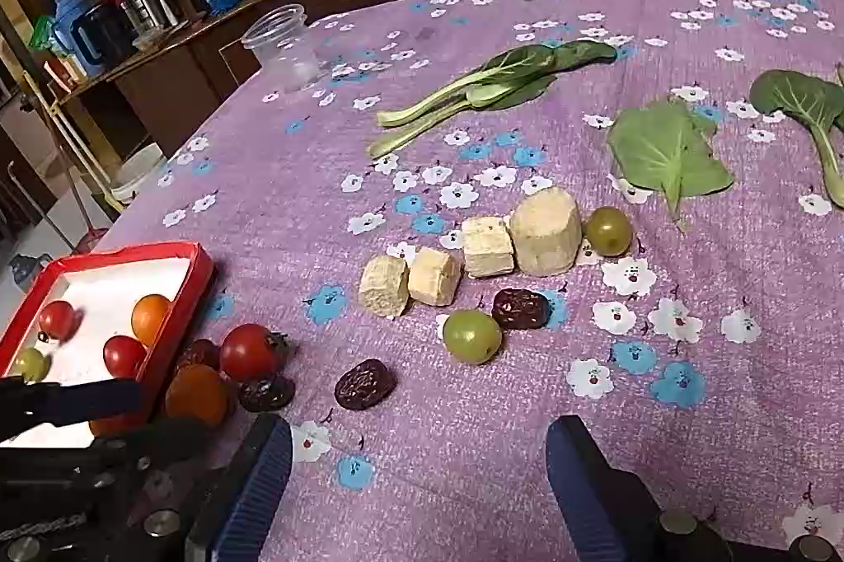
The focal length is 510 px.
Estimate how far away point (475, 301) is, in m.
0.26
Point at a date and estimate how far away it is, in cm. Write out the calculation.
Pixel: (367, 382)
Edges: (338, 403), (391, 369)
Apparent size = sqrt((391 - 338)^2 + (403 - 369)^2) = 63 px
True size ≈ 2.9 cm
Distance from the camera = focal length * true size / apparent size = 510 * 2.9 / 63 = 23.5 cm
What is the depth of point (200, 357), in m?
0.27
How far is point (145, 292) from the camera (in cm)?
35.0
